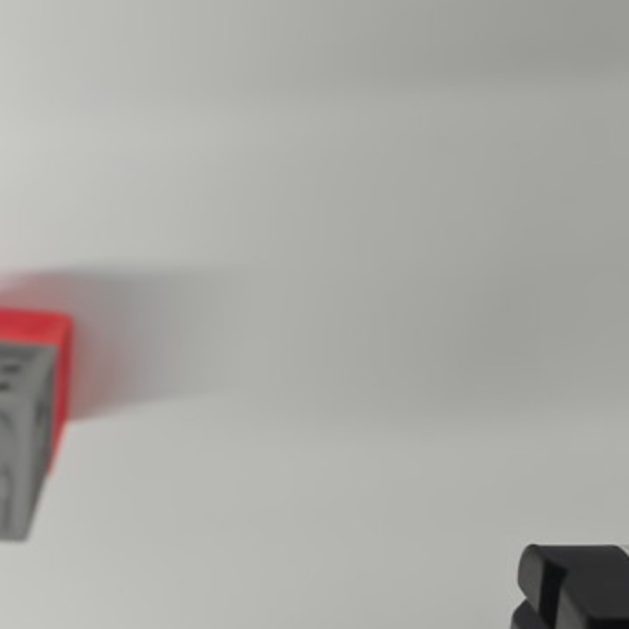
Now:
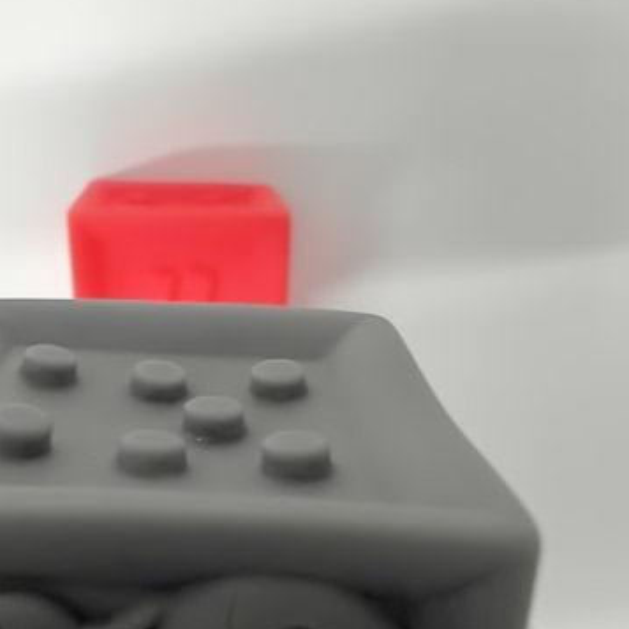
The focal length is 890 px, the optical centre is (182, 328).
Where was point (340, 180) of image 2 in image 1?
[120, 313]
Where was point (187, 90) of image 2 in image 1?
[18, 250]
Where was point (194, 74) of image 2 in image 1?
[23, 240]
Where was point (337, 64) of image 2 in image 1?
[117, 240]
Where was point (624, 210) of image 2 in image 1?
[306, 345]
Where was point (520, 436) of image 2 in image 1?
[242, 487]
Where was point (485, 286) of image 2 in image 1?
[217, 387]
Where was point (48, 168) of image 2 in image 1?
out of view
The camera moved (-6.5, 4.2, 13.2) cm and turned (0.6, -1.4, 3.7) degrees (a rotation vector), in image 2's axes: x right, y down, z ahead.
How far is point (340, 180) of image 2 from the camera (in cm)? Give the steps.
In image 1: (120, 313)
Lens distortion: small
Without the rotation = (120, 313) rotated by (-0.6, 1.4, -3.7) degrees = (141, 326)
Shift in x = 141 - 340 = -199 px
Pixels from centre = 141 - 182 = -41 px
Depth = (focal length × move right - pixels from centre × move ahead) / shift = (890 × (-6.5) - (-41) × 13.2) / (-199) = (-5785 - (-541.2)) / (-199) = -5243.8 / (-199) = 26.4 cm
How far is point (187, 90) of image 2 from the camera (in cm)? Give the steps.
In image 1: (18, 250)
Lens distortion: small
Without the rotation = (18, 250) rotated by (-0.6, 1.4, -3.7) degrees = (36, 270)
Shift in y = 270 - 90 = 180 px
Pixels from centre = 270 - 328 = -58 px
Depth = (focal length × move down - pixels from centre × move ahead) / shift = (890 × 4.2 - (-58) × 13.2) / 180 = (3738 - (-765.6)) / 180 = 4503.6 / 180 = 25.0 cm
